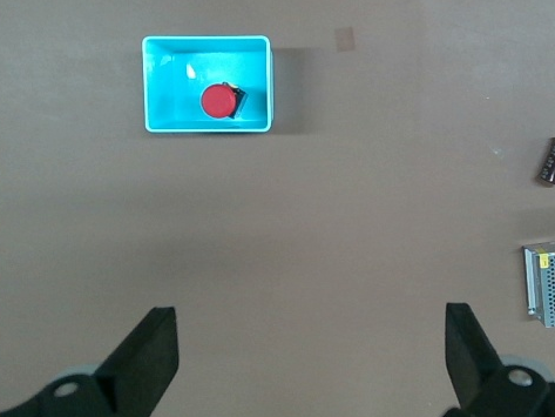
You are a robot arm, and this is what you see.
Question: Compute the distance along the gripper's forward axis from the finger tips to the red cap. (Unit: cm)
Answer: 35.9 cm

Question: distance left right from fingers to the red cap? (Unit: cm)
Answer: 13.2 cm to the left

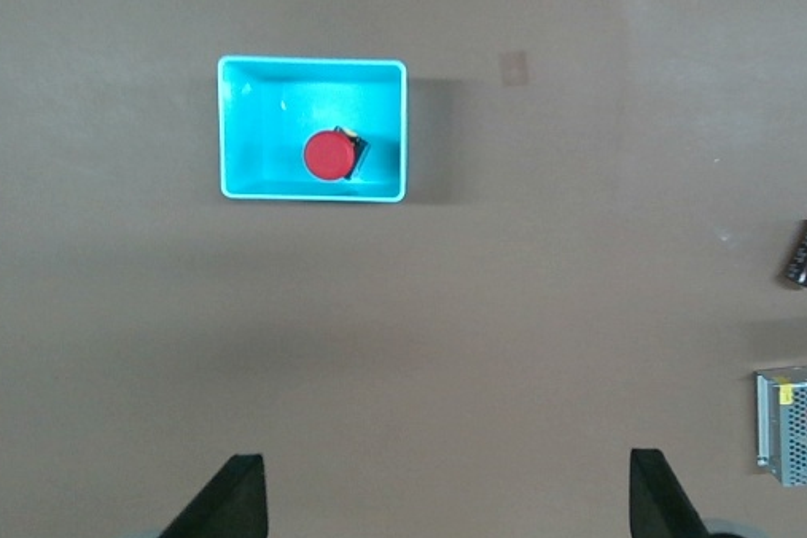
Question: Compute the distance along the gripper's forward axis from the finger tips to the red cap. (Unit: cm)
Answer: 31.9 cm

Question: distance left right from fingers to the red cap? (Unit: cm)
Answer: 11.2 cm to the left

